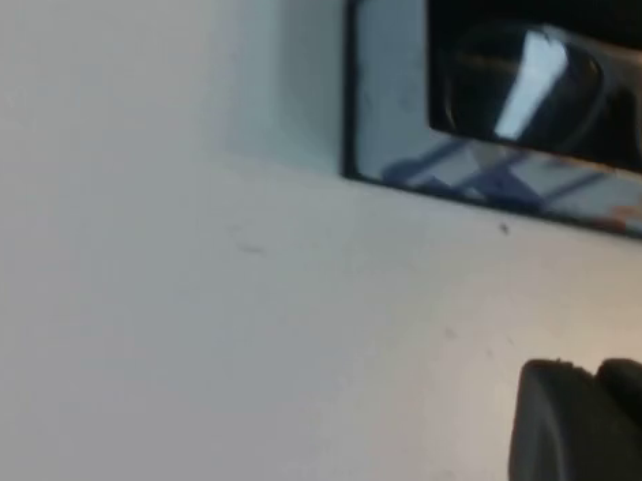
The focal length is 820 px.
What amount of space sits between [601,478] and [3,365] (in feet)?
0.540

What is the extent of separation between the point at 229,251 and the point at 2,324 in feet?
0.226

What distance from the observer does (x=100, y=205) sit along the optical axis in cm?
22.9

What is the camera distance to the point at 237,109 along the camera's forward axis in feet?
0.863

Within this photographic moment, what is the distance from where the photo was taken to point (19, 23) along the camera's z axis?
0.236 m

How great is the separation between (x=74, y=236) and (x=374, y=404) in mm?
102

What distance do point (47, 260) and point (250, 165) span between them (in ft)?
0.236

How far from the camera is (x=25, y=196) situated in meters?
0.220

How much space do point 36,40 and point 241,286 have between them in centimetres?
9.4

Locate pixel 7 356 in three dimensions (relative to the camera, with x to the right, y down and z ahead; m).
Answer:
(-0.080, 0.029, 0.205)

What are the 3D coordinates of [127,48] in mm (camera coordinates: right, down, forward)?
(-59, -59, 251)

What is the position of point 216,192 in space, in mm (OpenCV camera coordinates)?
(-32, -15, 250)

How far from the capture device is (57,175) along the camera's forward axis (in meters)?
0.227

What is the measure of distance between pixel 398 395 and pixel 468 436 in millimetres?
27

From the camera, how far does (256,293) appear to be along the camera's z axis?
0.245 m

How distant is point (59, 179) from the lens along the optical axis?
0.744ft

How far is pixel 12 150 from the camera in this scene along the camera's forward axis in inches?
8.79

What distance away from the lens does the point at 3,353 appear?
205 millimetres
